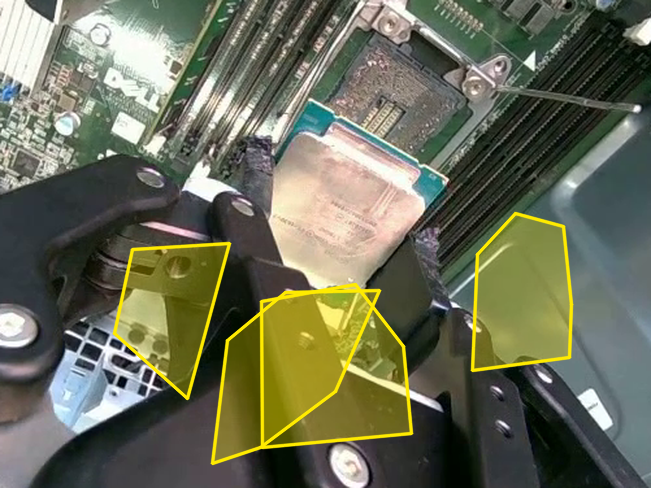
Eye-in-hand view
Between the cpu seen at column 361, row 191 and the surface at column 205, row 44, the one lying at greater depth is the surface at column 205, row 44.
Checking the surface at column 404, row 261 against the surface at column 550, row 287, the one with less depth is the surface at column 404, row 261.
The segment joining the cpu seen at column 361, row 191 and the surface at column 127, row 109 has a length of 14.3cm.
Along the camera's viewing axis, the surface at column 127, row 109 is 23.1cm out.
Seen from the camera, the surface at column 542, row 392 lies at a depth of 10.9cm.
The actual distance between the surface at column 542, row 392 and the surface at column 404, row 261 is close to 5.2cm.
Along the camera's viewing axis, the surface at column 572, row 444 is 10.0cm out.
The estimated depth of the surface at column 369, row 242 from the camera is 15.0cm.
